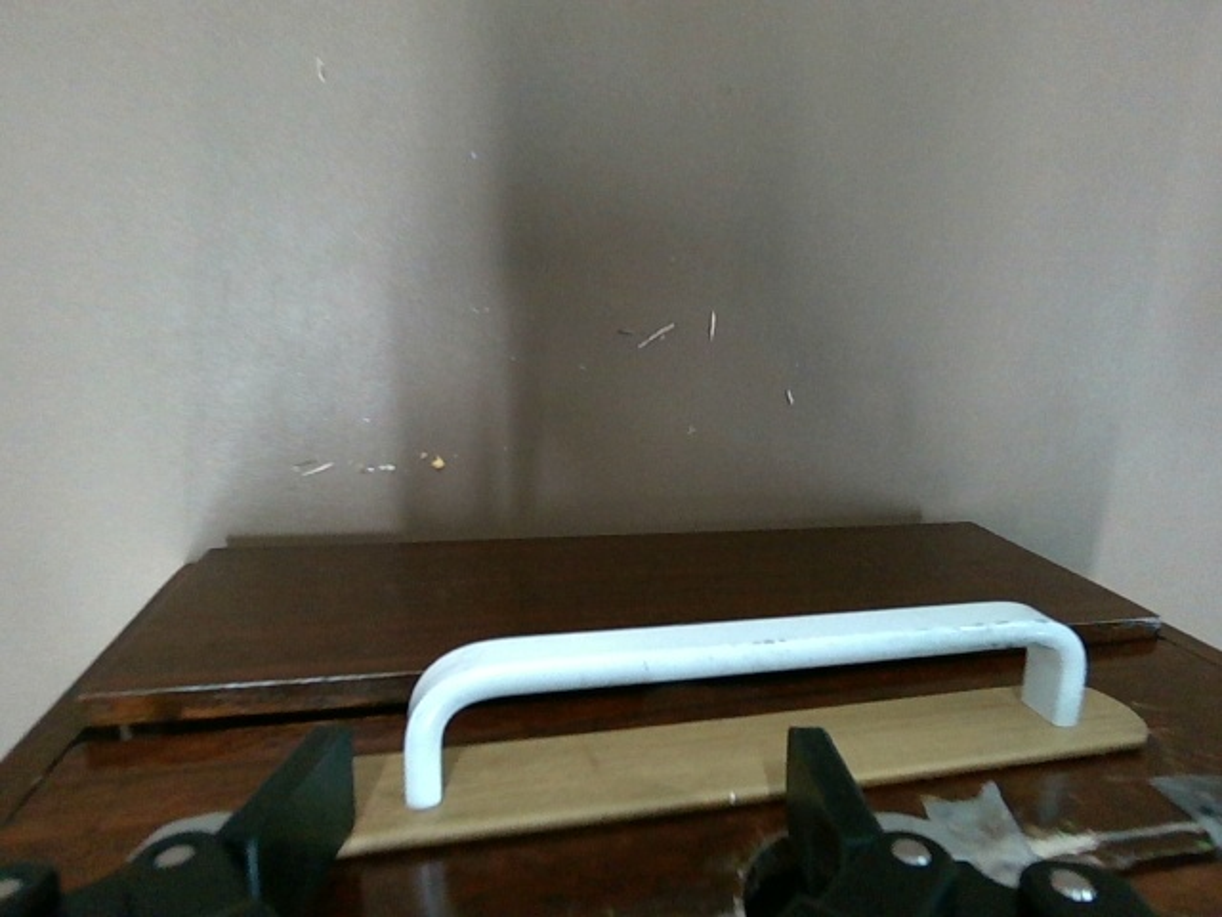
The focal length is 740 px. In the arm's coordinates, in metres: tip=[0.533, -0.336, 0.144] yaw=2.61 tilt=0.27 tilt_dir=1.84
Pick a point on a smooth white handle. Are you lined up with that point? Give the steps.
Smooth white handle: pixel (510, 667)
Where the gripper would land: (540, 613)
Gap right in the image ≈ -0.012 m
Gap up in the image ≈ 0.022 m, ignoring height (the point only appears below the landing spot because of the viewpoint)
Image right, in the arm's axes = (cos(yaw), sin(yaw)) = (cos(2.61), sin(2.61)) = (-0.862, 0.507)
Image up, in the arm's axes = (-sin(yaw), cos(yaw)) = (-0.507, -0.862)
Move = gap right × image right + gap up × image up = -0.012 × (-0.862, 0.507) + 0.022 × (-0.507, -0.862) = (-0.001, -0.025) m
Target = tip + move = (0.533, -0.336) + (-0.001, -0.025) = (0.532, -0.361) m
Length of the move = √((-0.001)² + (-0.025)²) = 0.025 m
Lined up (within 0.02 m)? 0.025 ≥ 0.02, so no
